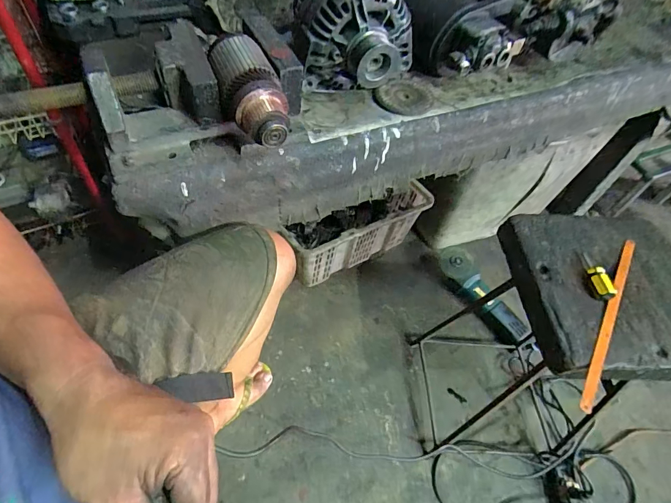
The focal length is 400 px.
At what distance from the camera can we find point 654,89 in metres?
0.861

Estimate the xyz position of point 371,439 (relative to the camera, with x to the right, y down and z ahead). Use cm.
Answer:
(7.5, 40.4, 86.5)

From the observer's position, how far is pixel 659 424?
966 millimetres

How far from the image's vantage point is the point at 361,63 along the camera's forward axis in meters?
0.547

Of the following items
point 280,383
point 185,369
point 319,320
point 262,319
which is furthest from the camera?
point 319,320

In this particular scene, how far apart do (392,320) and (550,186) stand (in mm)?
535

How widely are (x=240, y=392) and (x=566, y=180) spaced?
0.983m

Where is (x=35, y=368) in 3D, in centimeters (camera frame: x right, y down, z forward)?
(-20.5, 8.0, 26.1)

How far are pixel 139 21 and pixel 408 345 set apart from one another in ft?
2.872

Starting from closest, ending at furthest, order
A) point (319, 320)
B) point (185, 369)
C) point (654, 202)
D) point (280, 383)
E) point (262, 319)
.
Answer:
point (185, 369) < point (262, 319) < point (280, 383) < point (319, 320) < point (654, 202)

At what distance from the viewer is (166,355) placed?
427 millimetres

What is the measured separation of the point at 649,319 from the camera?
0.547m

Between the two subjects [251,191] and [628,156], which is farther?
[628,156]

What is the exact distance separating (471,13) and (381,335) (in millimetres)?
706

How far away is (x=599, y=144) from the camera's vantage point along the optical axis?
1.009 meters

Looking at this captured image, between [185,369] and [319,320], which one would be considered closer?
[185,369]

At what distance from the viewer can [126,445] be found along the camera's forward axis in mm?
241

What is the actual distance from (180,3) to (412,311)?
84.2cm

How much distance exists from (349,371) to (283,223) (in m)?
0.475

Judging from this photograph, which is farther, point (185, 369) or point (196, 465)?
point (185, 369)

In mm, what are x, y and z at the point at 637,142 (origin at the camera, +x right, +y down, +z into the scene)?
(724, -262, 1016)

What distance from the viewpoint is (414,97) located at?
2.118 feet

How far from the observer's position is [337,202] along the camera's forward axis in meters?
0.657
